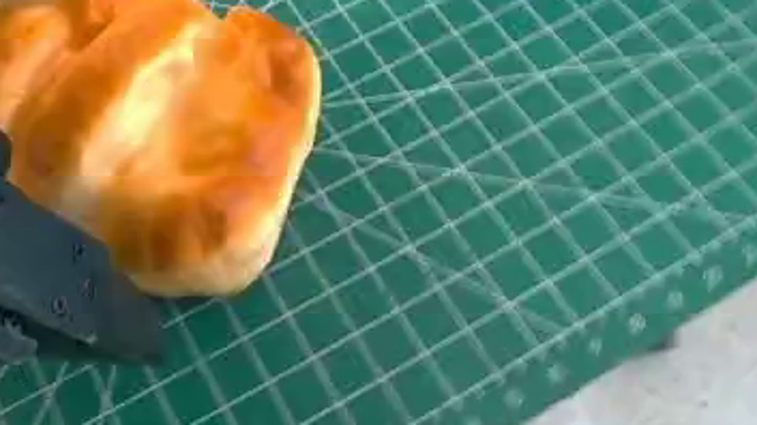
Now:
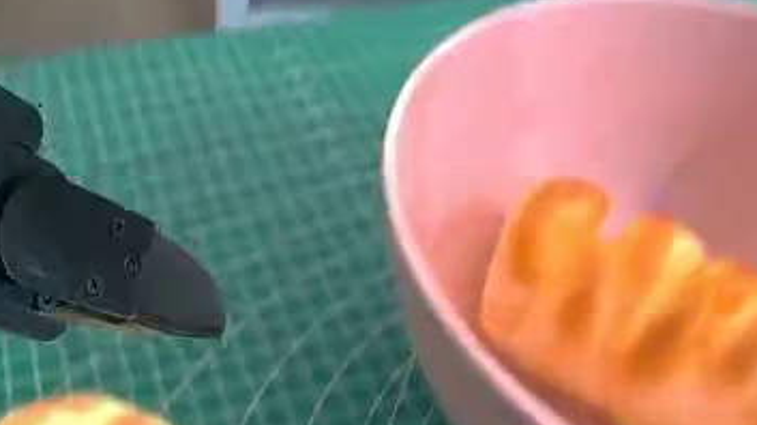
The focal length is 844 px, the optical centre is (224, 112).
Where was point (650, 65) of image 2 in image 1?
out of view
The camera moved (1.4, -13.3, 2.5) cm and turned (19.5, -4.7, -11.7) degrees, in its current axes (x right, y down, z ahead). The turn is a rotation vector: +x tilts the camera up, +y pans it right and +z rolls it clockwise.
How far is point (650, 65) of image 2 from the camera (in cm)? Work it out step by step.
In image 1: out of view, so can't triangulate
Depth by eye: about 29.3 cm
